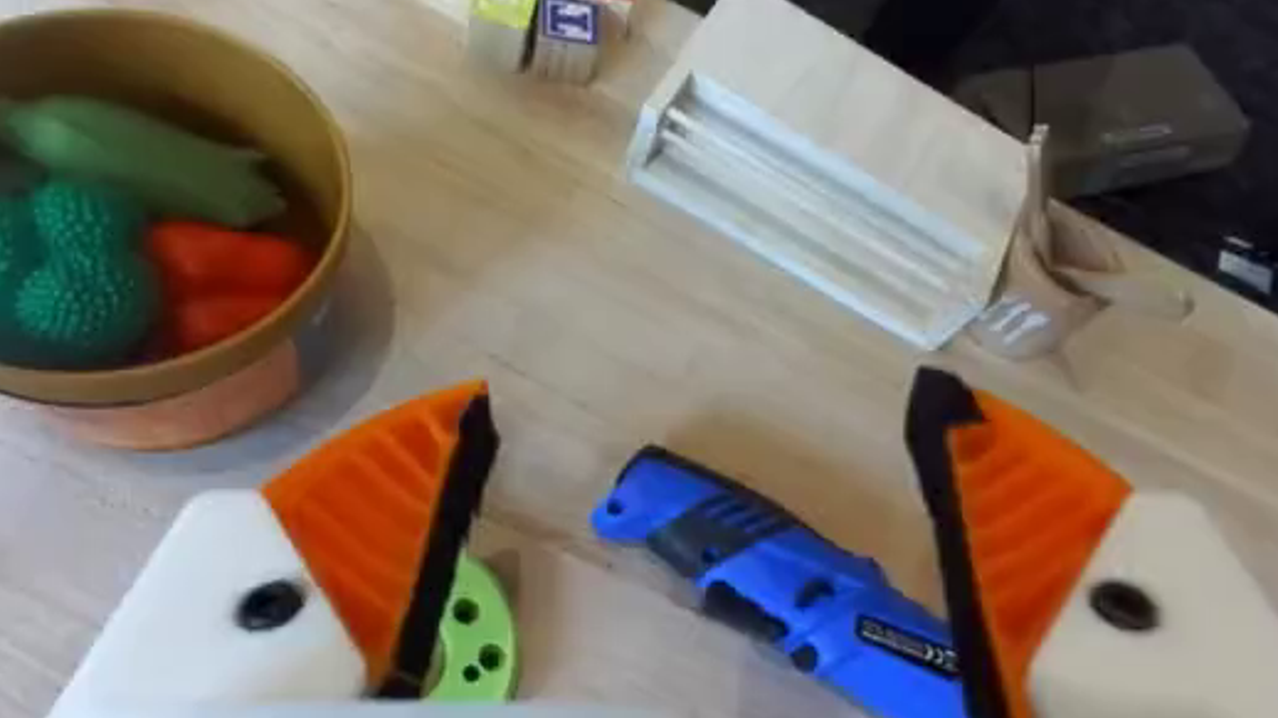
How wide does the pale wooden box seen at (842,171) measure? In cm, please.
11.8 cm

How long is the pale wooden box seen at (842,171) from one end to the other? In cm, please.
18.3 cm

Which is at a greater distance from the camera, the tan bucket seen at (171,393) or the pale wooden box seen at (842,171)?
The pale wooden box

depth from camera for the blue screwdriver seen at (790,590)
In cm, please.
34.2 cm

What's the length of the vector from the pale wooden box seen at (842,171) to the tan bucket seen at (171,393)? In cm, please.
30.0 cm

